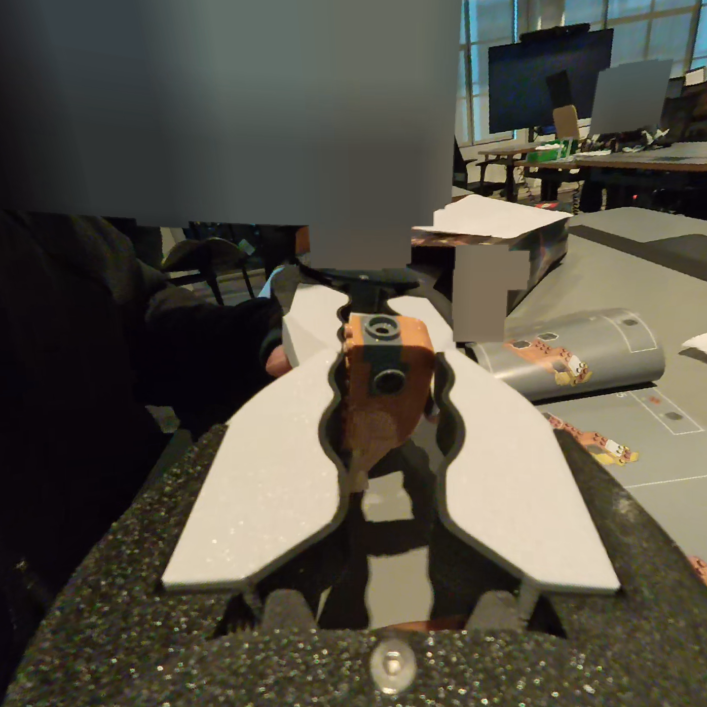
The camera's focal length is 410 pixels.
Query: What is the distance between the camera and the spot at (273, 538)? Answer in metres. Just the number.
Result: 0.068
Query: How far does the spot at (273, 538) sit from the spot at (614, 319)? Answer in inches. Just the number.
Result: 12.5
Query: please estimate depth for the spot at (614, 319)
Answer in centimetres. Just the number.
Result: 29.5
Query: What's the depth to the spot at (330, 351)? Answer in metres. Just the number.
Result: 0.124
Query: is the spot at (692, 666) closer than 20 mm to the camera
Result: No
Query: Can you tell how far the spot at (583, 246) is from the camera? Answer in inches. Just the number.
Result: 25.1
